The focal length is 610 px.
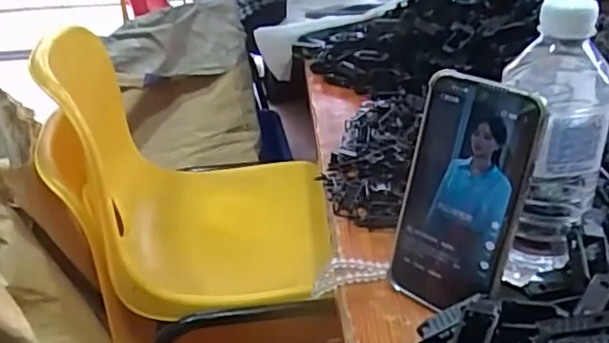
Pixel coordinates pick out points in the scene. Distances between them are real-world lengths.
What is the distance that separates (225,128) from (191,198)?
313 mm

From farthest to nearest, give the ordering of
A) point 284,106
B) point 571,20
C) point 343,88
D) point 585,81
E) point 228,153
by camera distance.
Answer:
point 284,106
point 228,153
point 343,88
point 585,81
point 571,20

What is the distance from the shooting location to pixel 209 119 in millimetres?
1168

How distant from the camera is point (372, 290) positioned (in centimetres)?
48.2

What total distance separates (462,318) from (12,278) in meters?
0.58

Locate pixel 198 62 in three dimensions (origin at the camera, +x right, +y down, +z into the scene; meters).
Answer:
(-0.207, -0.212, 1.174)

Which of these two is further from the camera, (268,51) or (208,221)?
(268,51)

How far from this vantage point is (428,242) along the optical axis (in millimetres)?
452

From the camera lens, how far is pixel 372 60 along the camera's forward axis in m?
0.81

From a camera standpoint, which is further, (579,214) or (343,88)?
(343,88)

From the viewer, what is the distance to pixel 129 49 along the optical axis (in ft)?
3.62

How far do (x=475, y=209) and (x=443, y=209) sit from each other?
24 millimetres

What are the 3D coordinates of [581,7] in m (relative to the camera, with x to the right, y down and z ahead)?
(0.166, -0.099, 0.377)

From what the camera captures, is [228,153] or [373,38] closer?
[373,38]

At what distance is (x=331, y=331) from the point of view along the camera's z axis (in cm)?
75.8

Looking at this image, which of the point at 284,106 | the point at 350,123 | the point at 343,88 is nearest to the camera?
the point at 350,123

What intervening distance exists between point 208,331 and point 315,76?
0.37 metres

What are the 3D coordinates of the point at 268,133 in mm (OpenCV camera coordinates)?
(-80, -84, 1321)

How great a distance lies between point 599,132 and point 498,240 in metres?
0.09

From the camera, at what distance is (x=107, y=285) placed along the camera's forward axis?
2.312 ft

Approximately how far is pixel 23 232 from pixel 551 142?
2.061 feet

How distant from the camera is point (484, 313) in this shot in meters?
0.40

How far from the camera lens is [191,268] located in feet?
2.75
